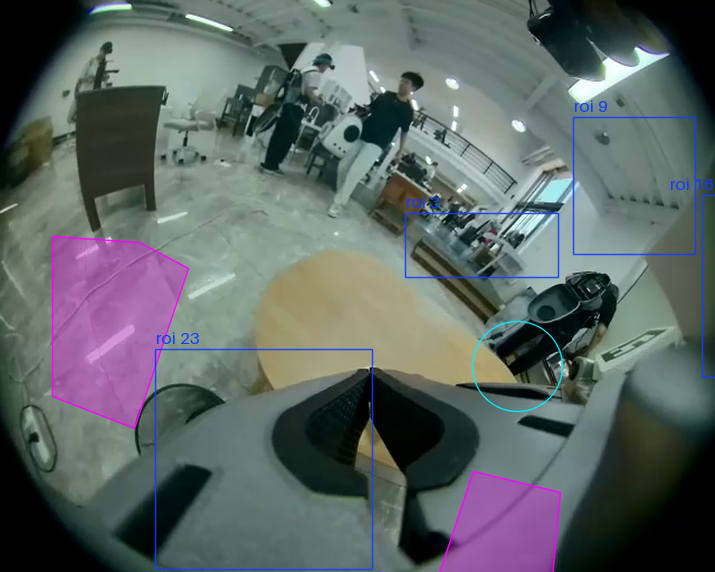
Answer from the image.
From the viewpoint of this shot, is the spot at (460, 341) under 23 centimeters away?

No.

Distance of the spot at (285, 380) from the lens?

Around 19.9 centimeters.

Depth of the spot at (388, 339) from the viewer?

Around 34.9 centimeters.

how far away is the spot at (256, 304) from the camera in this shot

Around 69.1 centimeters.

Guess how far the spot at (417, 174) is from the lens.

Around 281.6 centimeters.

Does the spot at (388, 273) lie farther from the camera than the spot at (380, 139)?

No.

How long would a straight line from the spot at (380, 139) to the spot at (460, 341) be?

Around 194.8 centimeters.

